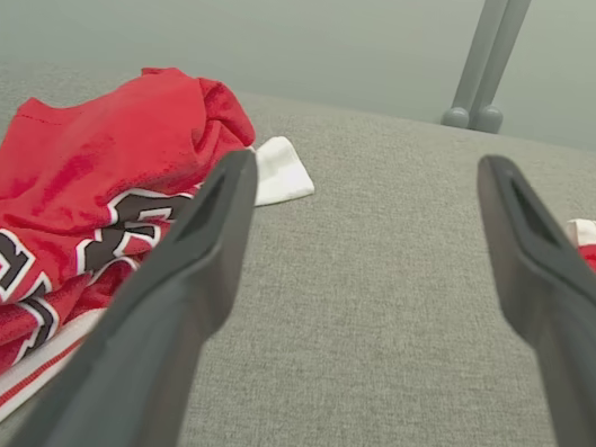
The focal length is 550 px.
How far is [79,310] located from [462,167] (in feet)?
0.90

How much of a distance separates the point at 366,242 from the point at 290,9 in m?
0.46

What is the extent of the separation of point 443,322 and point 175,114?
0.17m

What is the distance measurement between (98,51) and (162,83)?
0.49m

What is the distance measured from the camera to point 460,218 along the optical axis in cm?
34.3

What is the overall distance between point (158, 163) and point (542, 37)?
2.077ft

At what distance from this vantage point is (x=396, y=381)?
0.25 metres

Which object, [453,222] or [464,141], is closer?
[453,222]

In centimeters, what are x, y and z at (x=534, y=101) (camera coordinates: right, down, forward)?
(34.7, -17.6, 76.5)

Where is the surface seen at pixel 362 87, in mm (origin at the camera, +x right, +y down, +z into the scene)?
(88, -189, 743)

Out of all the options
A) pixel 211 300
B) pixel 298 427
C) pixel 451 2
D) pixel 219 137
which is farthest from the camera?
pixel 451 2

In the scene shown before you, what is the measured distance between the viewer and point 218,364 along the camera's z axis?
0.810 ft

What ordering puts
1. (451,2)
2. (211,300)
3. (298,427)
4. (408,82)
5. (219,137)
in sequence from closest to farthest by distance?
(211,300)
(298,427)
(219,137)
(451,2)
(408,82)

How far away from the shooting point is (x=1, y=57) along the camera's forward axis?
0.45 m

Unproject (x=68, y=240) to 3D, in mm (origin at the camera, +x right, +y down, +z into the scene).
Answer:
(-93, 6, 234)

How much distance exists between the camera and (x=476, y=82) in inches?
28.99

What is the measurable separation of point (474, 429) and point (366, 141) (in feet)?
0.75

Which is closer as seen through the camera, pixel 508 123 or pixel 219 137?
pixel 219 137

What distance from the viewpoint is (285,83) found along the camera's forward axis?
0.74m

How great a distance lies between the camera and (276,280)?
28.5 cm

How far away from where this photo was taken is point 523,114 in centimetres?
77.8

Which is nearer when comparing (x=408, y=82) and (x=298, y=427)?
(x=298, y=427)

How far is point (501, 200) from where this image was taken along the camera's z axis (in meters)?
0.09
